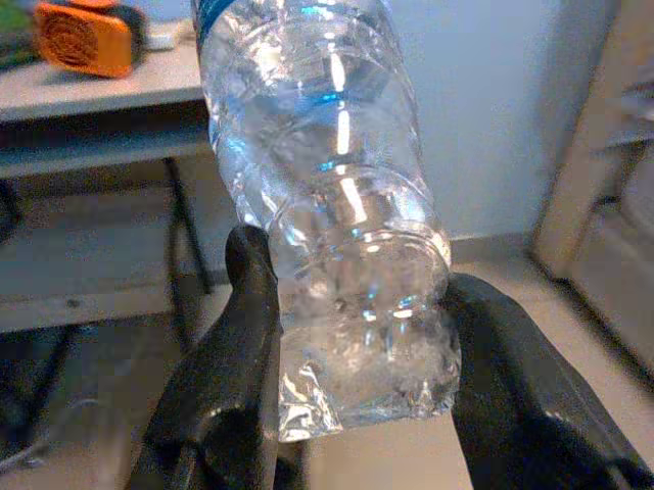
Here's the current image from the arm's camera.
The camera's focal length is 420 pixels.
the surface at (138, 102) camera distance ... 16 inches.
the surface at (221, 340) to the surface at (250, 149) straight line ... 2 inches.
closest to lens, the surface at (250, 149) or the surface at (48, 90) ... The surface at (250, 149).
